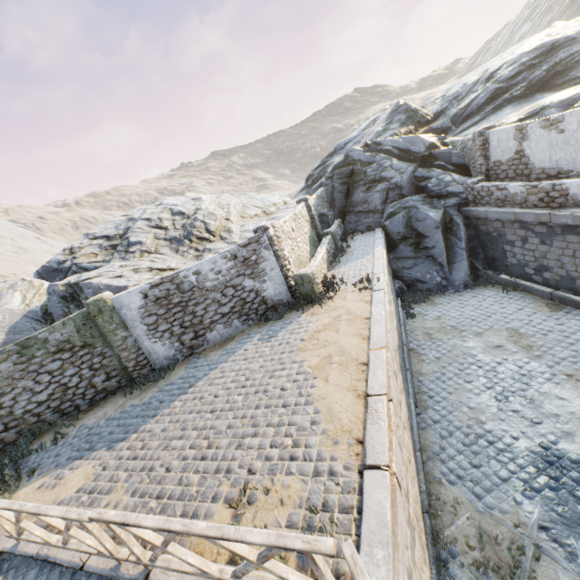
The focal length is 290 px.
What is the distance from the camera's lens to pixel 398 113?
21812 millimetres

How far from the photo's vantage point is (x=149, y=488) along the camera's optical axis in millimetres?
5656

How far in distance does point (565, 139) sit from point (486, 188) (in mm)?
3070

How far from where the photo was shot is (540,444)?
683 centimetres

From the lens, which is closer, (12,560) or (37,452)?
(12,560)

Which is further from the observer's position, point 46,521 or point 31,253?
point 31,253

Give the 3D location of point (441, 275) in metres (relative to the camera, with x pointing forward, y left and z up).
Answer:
(14.47, -7.57, 0.70)

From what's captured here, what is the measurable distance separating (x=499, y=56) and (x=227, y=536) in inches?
1365

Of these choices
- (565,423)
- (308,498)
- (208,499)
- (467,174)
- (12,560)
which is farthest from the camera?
(467,174)

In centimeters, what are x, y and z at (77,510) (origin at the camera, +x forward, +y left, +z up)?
(415, 304, -316)

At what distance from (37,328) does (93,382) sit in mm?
4655

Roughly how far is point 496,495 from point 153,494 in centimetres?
710

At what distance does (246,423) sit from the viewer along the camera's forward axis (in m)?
6.27

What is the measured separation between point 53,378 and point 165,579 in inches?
316

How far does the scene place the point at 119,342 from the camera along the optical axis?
9.53 meters

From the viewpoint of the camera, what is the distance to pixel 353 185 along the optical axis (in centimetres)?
1814

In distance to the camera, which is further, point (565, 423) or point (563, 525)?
point (565, 423)

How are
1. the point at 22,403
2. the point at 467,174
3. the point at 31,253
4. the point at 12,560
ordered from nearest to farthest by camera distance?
the point at 12,560 < the point at 22,403 < the point at 467,174 < the point at 31,253

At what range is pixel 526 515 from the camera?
580cm

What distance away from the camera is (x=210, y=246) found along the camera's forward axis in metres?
16.1

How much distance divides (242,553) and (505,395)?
8382 millimetres

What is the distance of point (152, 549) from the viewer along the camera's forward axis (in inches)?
178

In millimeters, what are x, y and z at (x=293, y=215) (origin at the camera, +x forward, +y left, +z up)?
(13344, -146, 3440)
